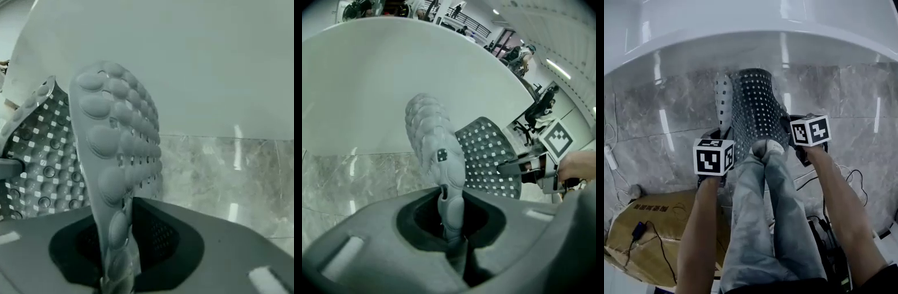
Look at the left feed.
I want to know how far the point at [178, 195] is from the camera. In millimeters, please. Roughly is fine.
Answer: 431
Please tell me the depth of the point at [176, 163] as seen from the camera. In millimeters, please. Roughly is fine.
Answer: 472
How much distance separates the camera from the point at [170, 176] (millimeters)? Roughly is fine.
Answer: 465
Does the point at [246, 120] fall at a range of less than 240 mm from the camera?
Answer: no
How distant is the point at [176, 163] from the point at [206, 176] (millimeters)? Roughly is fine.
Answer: 119
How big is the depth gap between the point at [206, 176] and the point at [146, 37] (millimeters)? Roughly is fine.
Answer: 220
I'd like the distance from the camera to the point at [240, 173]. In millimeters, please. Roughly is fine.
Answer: 371
